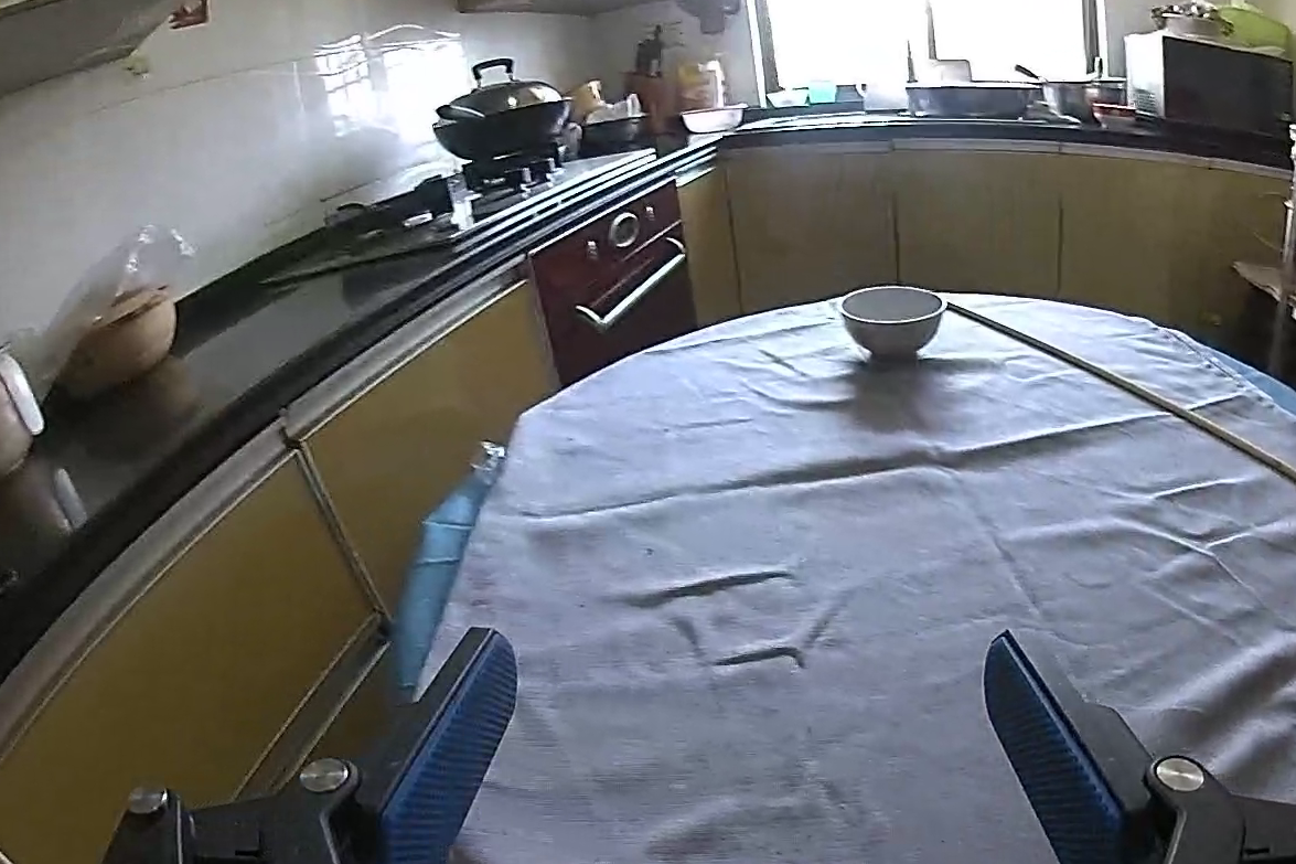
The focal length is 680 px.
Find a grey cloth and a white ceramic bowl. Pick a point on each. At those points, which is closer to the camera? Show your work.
Grey cloth: pixel (858, 580), depth: about 43.4 cm
White ceramic bowl: pixel (891, 321), depth: about 66.9 cm
Compare the depths: 43.4 < 66.9
Closer: grey cloth
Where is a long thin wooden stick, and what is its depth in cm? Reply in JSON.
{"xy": [1145, 393], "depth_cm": 59.2}
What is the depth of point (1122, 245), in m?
1.457
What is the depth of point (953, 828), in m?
0.277
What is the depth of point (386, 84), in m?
1.147
